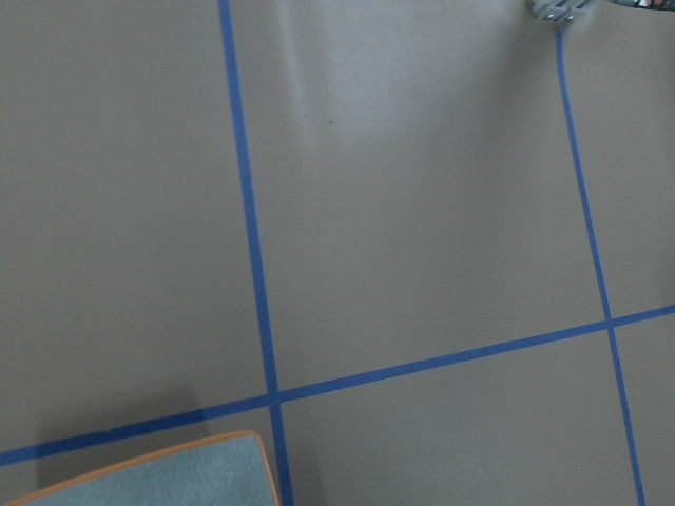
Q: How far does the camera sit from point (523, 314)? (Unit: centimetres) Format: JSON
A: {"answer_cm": 53.5}
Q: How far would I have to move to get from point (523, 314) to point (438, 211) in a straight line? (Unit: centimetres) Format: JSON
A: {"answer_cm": 14.9}
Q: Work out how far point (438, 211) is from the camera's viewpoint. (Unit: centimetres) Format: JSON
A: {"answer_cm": 51.5}
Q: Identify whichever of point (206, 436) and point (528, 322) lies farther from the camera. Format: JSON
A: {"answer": "point (528, 322)"}
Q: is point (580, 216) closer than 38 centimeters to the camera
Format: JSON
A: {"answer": false}
